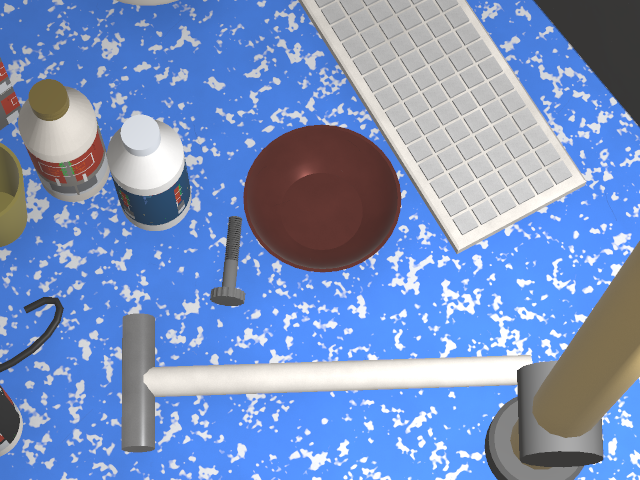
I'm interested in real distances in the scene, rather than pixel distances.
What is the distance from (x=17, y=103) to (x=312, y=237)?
11.05 inches

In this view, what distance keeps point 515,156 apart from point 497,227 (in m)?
0.066

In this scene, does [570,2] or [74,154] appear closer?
[74,154]

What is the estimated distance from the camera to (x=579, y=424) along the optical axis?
1013 mm

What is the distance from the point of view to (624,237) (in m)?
1.275

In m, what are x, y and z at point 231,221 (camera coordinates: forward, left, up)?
(1.254, 0.075, 0.016)

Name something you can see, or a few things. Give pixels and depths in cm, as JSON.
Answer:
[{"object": "bolt", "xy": [230, 268], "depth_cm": 123.8}, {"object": "bottle", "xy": [64, 141], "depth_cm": 117.2}]

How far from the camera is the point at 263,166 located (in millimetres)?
1261

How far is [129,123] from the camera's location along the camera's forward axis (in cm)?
114.7

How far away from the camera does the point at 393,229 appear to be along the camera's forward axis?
1233 mm

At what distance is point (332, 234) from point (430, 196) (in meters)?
0.090

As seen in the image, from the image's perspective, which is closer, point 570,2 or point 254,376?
point 254,376

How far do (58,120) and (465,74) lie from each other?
0.367 metres

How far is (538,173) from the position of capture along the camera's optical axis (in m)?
1.275

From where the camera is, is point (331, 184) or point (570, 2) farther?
point (570, 2)

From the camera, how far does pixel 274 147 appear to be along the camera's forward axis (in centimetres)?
126.0

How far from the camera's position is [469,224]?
1.258m

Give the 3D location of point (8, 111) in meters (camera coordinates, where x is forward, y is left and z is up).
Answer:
(1.280, 0.269, 0.111)
